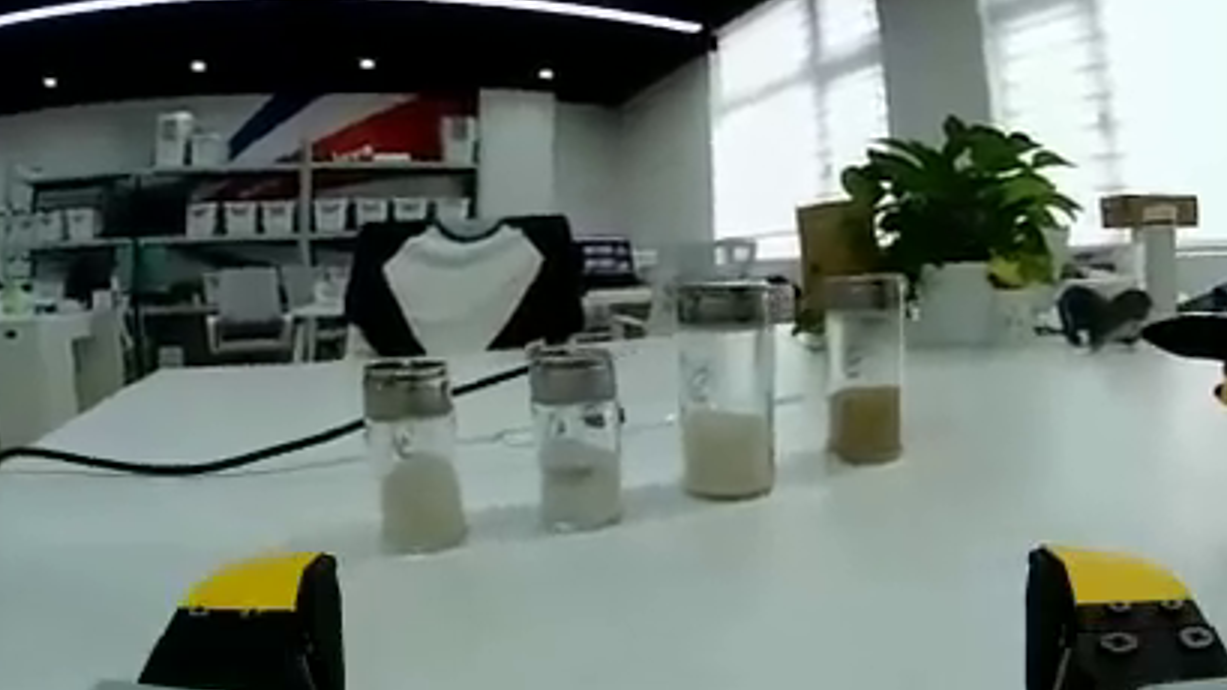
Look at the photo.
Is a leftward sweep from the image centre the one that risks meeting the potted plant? no
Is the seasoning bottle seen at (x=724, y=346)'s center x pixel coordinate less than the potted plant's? yes
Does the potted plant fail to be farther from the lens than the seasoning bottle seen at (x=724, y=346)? no
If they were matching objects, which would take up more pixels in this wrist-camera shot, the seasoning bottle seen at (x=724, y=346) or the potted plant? the seasoning bottle
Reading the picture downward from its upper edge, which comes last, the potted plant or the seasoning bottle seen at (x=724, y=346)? the seasoning bottle
